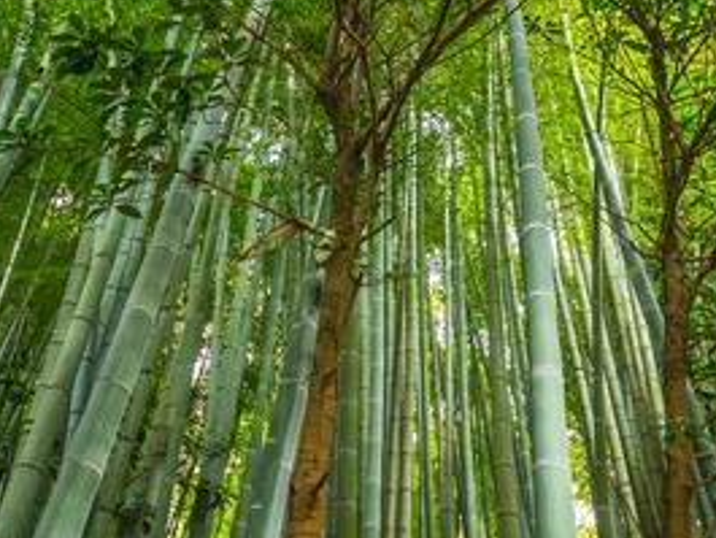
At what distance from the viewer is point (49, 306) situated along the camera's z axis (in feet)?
14.7

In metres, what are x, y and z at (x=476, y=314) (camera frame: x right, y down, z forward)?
(0.64, 0.26, 4.56)

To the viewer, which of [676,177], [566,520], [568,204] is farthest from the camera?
[568,204]

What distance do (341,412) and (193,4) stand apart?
1193 millimetres

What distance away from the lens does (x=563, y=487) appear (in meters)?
1.55

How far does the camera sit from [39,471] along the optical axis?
72.3 inches

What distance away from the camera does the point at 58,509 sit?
1.50m

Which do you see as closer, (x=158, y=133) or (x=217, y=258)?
(x=158, y=133)

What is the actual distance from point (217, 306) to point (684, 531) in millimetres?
1995

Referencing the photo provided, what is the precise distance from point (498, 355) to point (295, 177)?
1.13 metres

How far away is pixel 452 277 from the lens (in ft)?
13.7

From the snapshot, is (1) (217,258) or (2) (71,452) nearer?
(2) (71,452)

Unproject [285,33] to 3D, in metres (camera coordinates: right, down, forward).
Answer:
(-0.22, -0.68, 2.57)

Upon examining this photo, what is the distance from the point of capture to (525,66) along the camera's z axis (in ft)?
7.39

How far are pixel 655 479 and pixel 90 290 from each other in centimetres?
229

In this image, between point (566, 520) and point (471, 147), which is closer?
point (566, 520)

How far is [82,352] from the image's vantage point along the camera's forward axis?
2.21 meters

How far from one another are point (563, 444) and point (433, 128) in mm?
3273

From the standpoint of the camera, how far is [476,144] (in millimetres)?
4213

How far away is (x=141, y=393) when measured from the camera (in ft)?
10.3

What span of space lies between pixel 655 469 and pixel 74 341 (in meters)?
2.21

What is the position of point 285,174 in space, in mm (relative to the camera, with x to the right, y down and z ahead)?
(-278, -350, 3259)

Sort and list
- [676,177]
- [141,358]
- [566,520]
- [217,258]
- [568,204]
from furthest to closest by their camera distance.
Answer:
[568,204] → [217,258] → [676,177] → [141,358] → [566,520]
